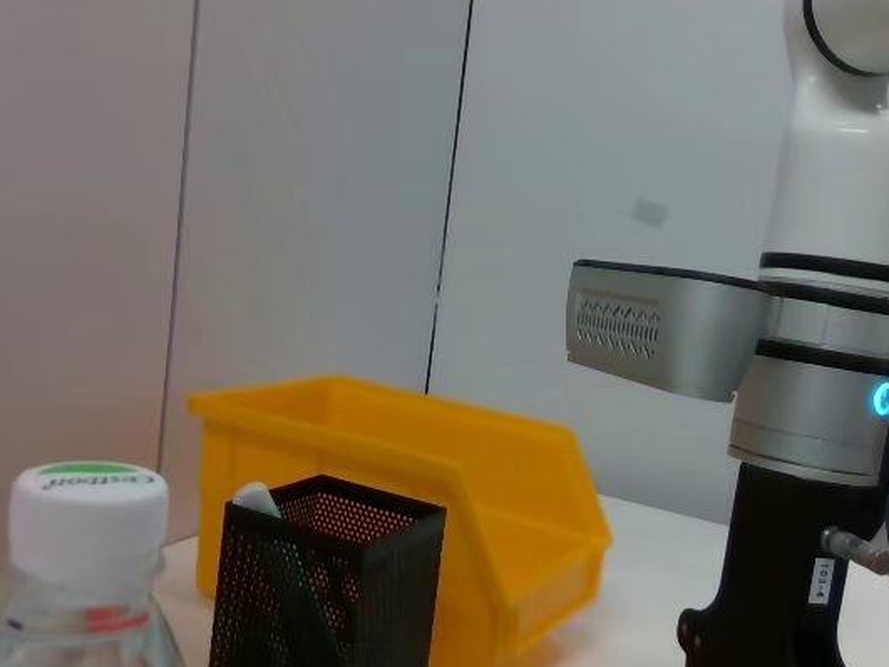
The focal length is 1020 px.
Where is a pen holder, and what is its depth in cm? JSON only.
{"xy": [328, 587], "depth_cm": 41.2}
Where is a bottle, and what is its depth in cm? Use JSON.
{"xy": [79, 651], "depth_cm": 21.7}
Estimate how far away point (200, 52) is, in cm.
63.7
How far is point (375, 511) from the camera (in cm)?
48.2
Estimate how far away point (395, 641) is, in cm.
43.9
